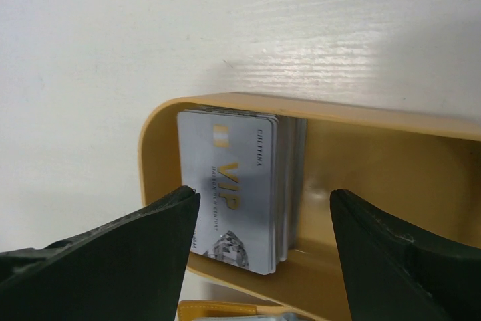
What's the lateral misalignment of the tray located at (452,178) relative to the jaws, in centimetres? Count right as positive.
9.2

